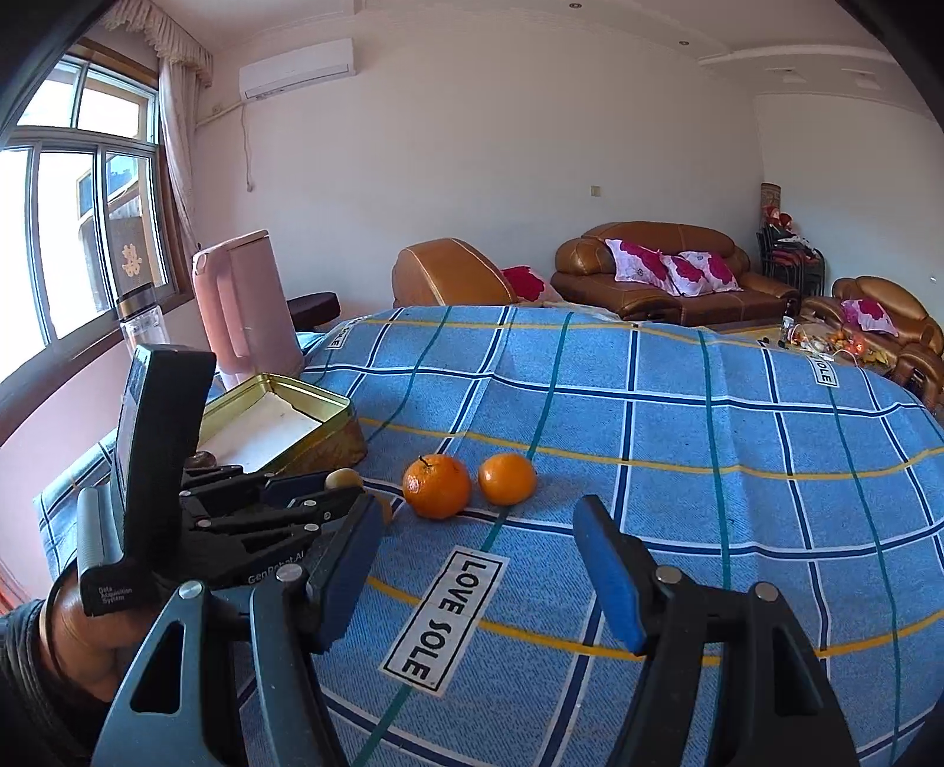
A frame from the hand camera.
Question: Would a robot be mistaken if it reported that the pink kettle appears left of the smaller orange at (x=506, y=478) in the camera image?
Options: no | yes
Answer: no

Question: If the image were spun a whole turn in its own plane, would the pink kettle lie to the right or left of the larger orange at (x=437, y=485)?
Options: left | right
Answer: left

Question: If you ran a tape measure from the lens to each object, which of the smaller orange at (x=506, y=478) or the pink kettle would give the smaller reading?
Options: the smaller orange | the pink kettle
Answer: the smaller orange

